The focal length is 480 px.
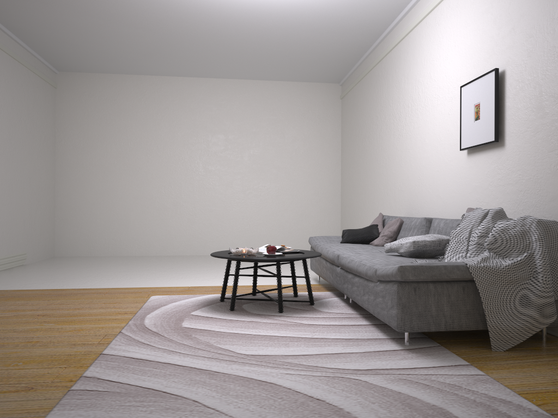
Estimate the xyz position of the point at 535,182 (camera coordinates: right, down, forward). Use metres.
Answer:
(1.65, -0.19, 3.36)

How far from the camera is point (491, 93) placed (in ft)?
12.5

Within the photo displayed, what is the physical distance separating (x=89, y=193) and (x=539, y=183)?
291 inches

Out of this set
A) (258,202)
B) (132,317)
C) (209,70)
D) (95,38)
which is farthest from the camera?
(258,202)

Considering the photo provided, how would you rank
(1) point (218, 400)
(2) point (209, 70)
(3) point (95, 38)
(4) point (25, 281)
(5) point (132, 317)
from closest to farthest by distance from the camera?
(1) point (218, 400)
(5) point (132, 317)
(4) point (25, 281)
(3) point (95, 38)
(2) point (209, 70)

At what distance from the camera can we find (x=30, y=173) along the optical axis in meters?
7.30

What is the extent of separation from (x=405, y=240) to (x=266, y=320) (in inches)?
47.9

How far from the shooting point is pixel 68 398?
6.66ft

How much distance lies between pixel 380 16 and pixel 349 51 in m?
1.33

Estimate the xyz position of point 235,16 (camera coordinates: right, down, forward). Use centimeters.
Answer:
(-78, -239, 597)

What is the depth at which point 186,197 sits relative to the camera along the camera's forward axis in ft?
28.5

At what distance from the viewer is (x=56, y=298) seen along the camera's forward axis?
4.37 metres

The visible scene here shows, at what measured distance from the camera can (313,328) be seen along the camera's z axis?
3.25m

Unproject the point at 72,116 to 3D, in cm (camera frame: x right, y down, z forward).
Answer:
(-393, -163, 841)

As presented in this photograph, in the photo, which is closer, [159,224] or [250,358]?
[250,358]

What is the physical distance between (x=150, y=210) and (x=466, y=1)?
6.23 metres

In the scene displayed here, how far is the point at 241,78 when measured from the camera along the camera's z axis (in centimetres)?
878

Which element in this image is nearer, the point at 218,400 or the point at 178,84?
the point at 218,400

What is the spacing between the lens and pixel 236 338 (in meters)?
2.99

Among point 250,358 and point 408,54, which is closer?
point 250,358

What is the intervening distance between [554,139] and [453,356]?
1.61 metres

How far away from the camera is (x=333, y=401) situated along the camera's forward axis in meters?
2.01

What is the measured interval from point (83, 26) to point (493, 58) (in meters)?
5.16
